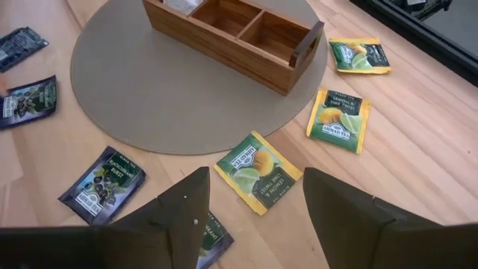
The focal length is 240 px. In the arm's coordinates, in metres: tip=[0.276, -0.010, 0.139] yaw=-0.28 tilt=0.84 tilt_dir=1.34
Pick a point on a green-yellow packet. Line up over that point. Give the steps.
Green-yellow packet: pixel (257, 172)
Going straight down, the gripper lands at: (255, 224)
Offset right in the picture ≈ 0.002 m
Offset up in the picture ≈ 0.055 m
Picture right, in the arm's axes = (cos(yaw), sin(yaw)) = (cos(-0.28), sin(-0.28)) = (0.961, -0.276)
Picture up, in the arm's axes = (-sin(yaw), cos(yaw)) = (0.276, 0.961)
Move = offset right × picture right + offset up × picture up = 0.002 × (0.961, -0.276) + 0.055 × (0.276, 0.961) = (0.017, 0.052) m
New position = tip + move = (0.276, -0.010) + (0.017, 0.052) = (0.293, 0.042) m
Distance to move = √(0.017² + 0.052²) = 0.055 m
Lined up to begin with (within 0.02 m)? 0.055 ≥ 0.02, so no
